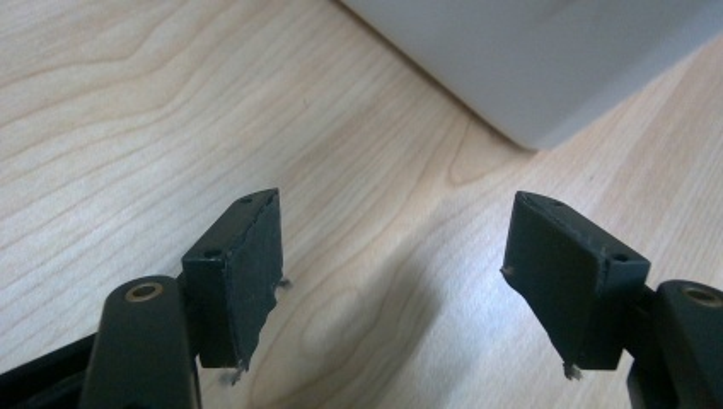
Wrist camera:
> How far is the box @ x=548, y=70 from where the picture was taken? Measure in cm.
I'd estimate 11.7 cm.
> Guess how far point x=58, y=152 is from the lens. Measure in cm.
I'd estimate 11.9 cm.
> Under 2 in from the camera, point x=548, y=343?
no
